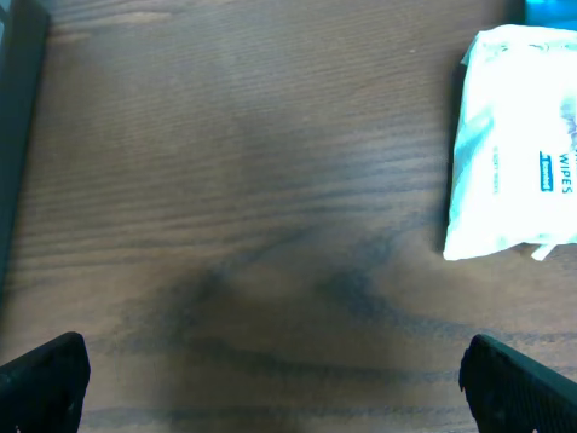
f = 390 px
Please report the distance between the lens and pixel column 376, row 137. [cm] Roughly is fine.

Approx. 22 cm

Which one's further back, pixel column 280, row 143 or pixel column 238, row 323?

Pixel column 280, row 143

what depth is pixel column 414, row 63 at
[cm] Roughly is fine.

Approx. 23 cm

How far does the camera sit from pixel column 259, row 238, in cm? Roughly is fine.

Approx. 20 cm

